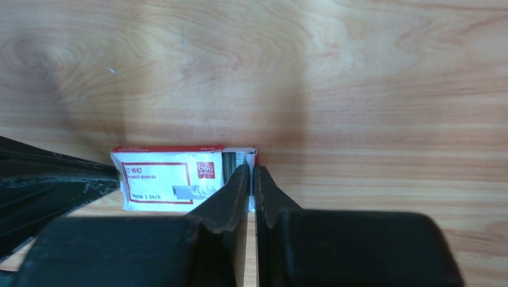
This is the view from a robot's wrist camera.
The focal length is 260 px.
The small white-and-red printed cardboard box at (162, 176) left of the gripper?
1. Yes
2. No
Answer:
1
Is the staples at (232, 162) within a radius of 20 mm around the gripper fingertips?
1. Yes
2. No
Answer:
1
